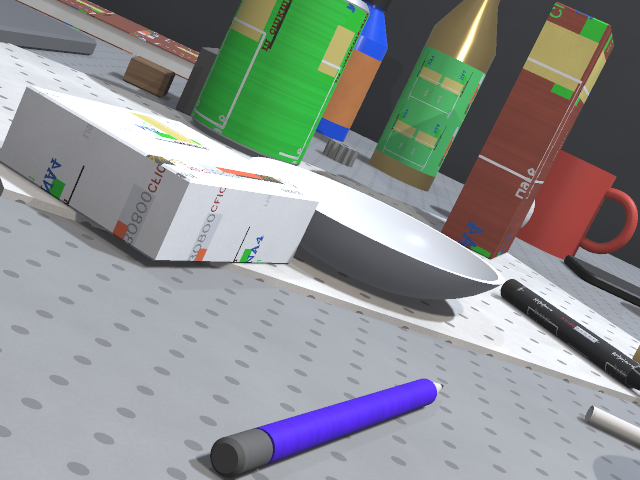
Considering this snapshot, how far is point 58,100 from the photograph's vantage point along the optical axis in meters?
0.32

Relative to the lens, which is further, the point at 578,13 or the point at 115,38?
the point at 115,38

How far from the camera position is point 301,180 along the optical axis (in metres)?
0.47

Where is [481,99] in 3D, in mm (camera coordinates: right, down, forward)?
(192, -167, 1209)

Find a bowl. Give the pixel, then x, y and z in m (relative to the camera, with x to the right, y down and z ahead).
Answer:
(390, 230), at (0.033, -0.004, 0.480)

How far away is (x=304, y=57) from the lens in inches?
23.25

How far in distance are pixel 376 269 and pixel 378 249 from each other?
0.041ft

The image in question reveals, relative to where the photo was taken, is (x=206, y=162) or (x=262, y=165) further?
(x=262, y=165)

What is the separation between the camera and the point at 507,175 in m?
0.65

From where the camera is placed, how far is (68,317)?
0.24 meters

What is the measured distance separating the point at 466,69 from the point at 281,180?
54.9cm

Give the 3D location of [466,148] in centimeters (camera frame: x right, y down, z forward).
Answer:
(17.5, -11.0, 122.0)

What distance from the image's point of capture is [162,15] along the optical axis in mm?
1227

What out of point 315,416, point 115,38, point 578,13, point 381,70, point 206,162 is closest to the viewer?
point 315,416

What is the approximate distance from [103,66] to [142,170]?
1.440 feet

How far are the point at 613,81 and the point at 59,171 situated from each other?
0.99 meters

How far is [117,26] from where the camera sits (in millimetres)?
893

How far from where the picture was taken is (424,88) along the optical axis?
89.8cm
